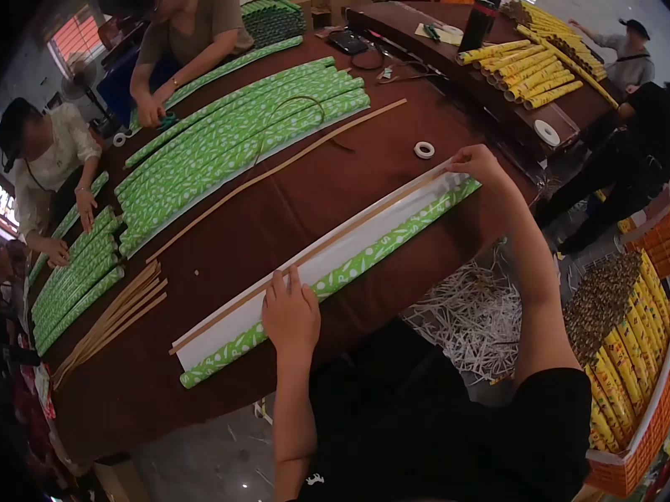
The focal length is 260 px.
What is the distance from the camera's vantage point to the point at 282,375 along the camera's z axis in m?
0.335

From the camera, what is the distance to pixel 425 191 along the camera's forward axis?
0.464 metres

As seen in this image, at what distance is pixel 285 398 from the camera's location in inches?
12.72

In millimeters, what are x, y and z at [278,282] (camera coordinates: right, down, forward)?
(-89, 49, 397)

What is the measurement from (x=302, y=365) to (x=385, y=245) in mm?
229

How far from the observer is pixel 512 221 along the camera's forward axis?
338mm

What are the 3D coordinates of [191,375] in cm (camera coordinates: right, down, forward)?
(-25.4, 21.4, 35.8)

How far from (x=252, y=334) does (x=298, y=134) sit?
0.417 m

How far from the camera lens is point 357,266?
41.0cm

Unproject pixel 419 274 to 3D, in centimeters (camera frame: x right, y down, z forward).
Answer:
(14.2, 4.0, 41.6)

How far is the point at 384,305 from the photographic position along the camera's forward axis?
0.410m

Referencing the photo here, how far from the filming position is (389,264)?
416mm

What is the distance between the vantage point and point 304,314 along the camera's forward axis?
0.364 m

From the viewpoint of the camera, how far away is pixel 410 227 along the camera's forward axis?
0.423m
